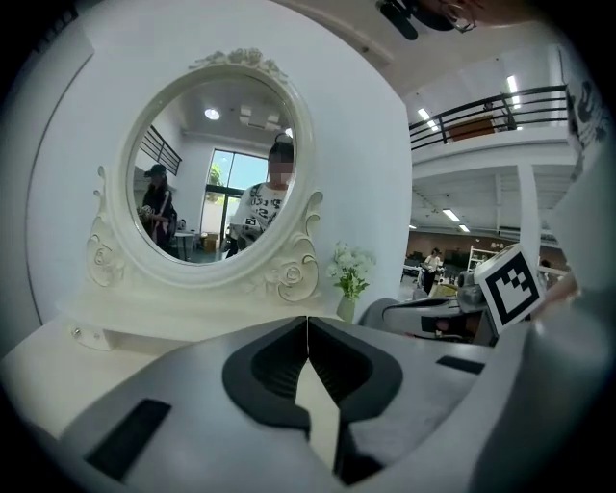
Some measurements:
Is the camera more than 20 centimeters away from point (227,166)? Yes or no?
=> yes
From where this photo was taken, how far away is point (211,278)?
=> approximately 28.9 centimeters
Which is the closer of the two, point (413,139) or point (196,328)?
=> point (196,328)
How far is point (297,225) from where the picture was taken?
=> approximately 36.7 centimeters
So how far away from us is point (187,271) in this picture?
=> approximately 27.2 centimeters
distance camera point (298,193)
=> approximately 35.1 centimeters
